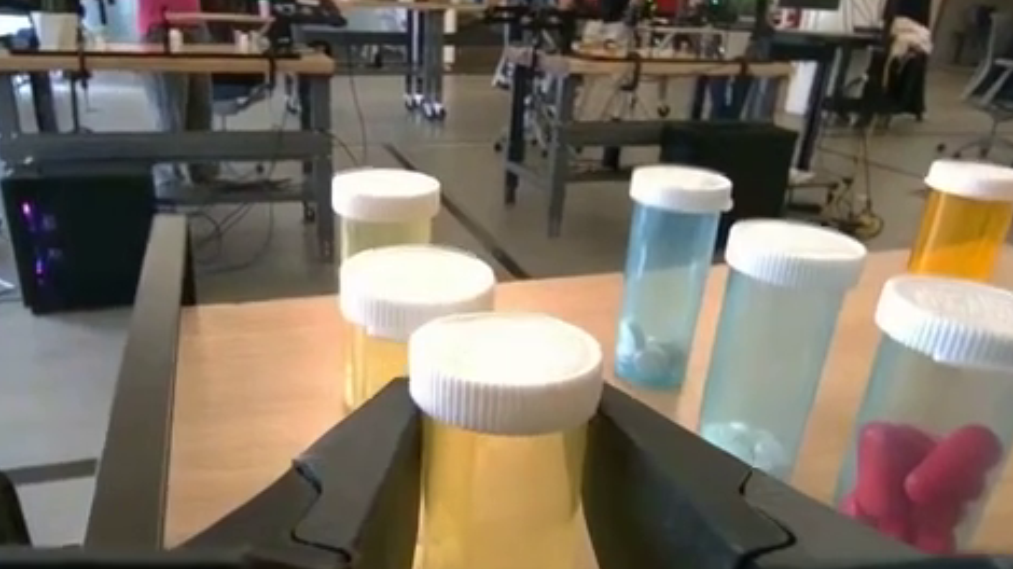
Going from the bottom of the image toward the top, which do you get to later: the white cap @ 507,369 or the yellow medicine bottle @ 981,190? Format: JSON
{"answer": "the yellow medicine bottle"}
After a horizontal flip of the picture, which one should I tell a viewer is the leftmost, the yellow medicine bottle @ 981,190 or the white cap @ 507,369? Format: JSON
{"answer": "the yellow medicine bottle"}
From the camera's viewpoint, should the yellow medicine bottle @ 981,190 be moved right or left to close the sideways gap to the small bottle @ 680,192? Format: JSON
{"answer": "left"}
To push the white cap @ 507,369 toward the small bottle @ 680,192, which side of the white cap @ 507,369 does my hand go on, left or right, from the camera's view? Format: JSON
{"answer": "left"}
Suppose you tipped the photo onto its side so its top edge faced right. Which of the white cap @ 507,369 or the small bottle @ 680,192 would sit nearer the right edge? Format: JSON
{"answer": "the small bottle"}
